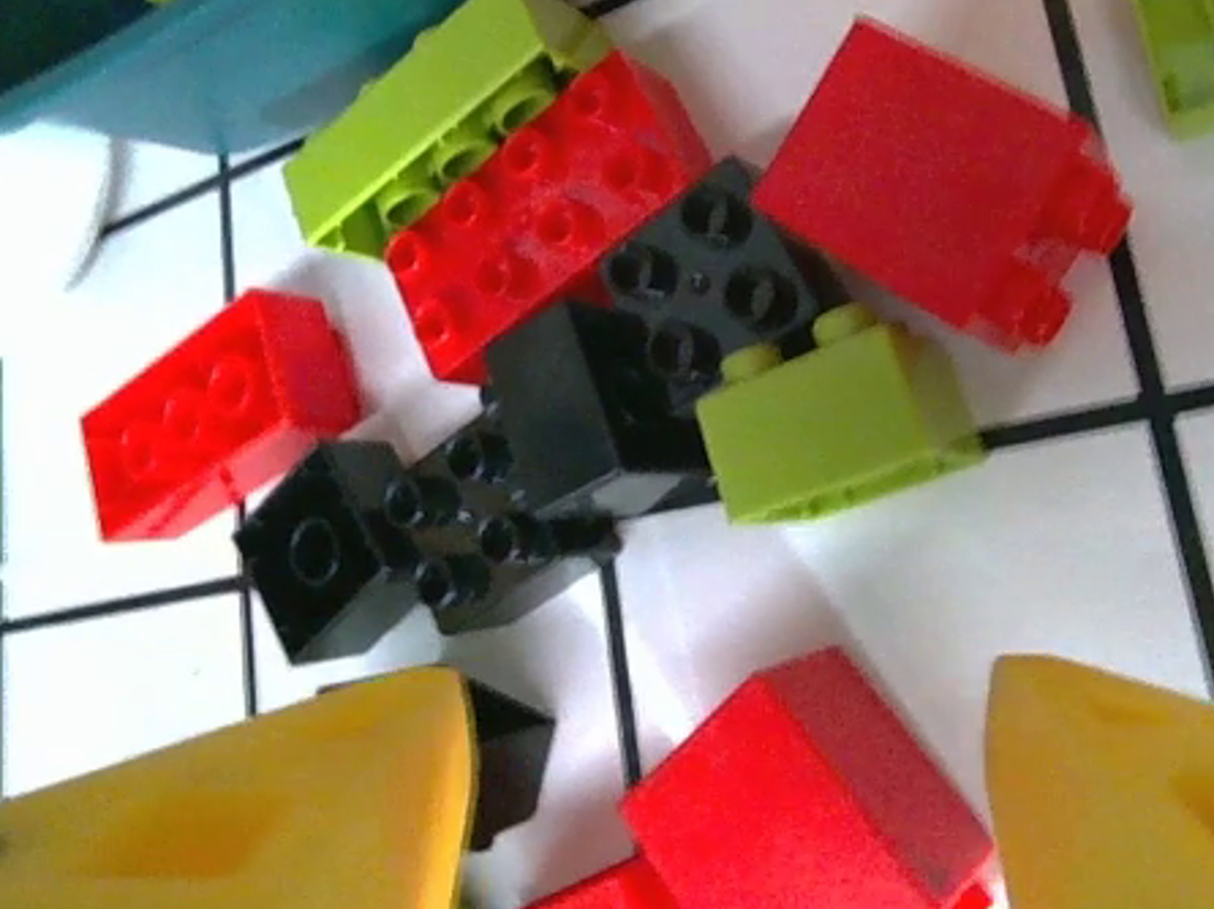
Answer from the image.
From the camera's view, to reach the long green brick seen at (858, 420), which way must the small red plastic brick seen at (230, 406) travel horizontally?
right
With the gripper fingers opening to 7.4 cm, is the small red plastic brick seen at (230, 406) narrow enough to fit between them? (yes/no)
yes
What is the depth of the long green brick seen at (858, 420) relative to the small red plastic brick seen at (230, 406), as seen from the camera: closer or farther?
closer
